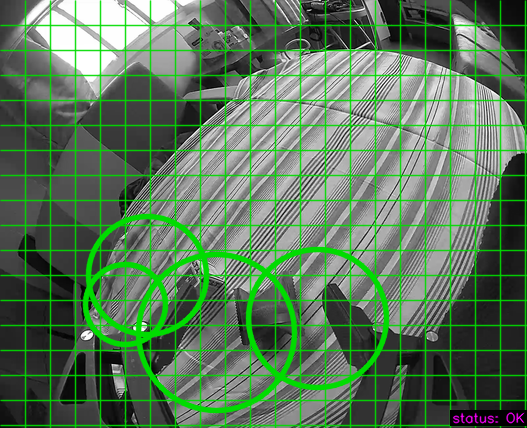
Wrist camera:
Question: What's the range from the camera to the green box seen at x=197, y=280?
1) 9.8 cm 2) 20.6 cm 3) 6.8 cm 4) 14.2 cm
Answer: 2

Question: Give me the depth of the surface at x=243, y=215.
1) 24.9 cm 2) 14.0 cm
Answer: 1

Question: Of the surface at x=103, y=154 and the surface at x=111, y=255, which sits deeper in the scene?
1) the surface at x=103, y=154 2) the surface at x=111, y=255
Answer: 1

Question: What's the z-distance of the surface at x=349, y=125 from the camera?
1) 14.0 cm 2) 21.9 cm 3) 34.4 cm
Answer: 2

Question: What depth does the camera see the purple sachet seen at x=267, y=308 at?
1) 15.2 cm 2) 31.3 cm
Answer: 1

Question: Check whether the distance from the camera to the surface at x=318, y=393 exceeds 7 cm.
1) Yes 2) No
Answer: 1

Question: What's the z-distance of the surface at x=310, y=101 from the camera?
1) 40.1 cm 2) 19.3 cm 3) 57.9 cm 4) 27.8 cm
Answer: 4

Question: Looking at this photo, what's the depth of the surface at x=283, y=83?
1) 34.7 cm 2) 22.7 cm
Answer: 1

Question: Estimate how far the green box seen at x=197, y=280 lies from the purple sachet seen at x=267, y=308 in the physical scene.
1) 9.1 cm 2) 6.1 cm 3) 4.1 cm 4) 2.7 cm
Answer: 1

